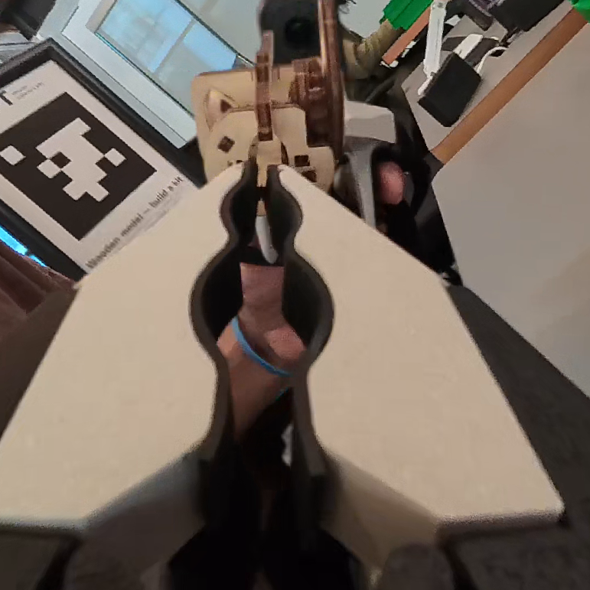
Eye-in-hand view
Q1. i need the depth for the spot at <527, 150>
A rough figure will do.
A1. 58 cm

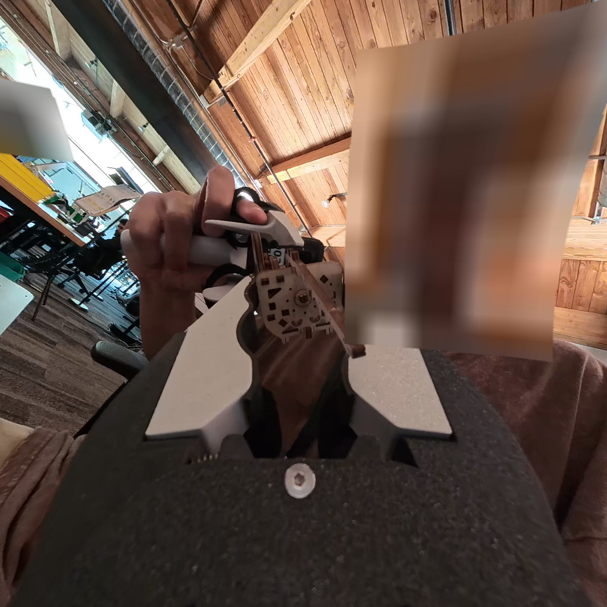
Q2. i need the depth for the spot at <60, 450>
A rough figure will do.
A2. 29 cm

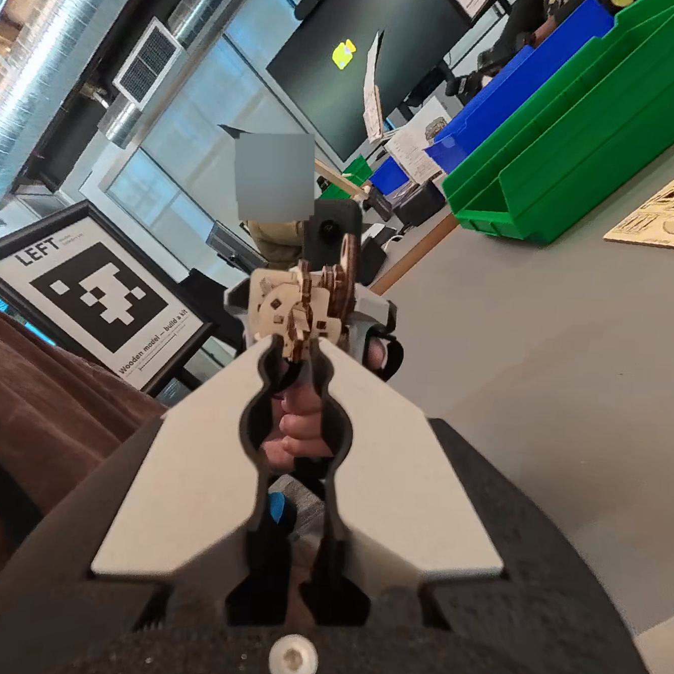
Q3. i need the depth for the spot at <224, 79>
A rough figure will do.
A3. 484 cm

